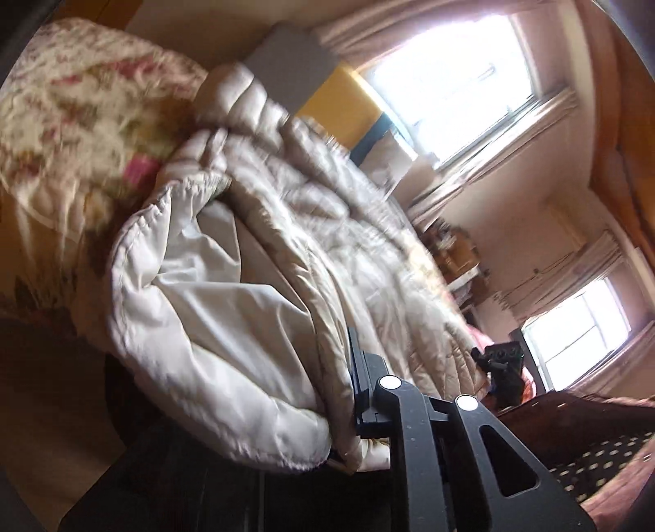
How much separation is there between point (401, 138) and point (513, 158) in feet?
4.687

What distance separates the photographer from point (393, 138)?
1.217 meters

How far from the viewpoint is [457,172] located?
5.968 ft

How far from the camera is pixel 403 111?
151.8cm

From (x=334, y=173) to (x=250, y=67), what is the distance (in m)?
0.938

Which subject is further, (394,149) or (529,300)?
(529,300)

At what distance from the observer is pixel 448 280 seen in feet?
7.694

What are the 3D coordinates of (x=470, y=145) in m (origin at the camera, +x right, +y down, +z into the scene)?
(1.254, -1.102, 1.758)

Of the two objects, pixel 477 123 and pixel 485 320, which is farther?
pixel 485 320

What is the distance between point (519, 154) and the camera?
5.354ft

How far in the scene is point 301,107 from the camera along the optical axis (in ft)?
3.404

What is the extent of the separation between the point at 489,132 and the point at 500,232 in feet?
4.646

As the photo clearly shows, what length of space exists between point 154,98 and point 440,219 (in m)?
2.460

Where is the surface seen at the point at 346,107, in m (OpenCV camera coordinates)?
(0.093, -0.844, 1.113)

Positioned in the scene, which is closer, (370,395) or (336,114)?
(370,395)

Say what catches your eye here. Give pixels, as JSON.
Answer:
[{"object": "floral bedspread", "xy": [78, 123]}, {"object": "pale quilted puffer coat", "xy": [295, 246]}]

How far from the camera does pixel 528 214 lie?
7.967 ft

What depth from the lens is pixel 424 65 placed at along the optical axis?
1.218m
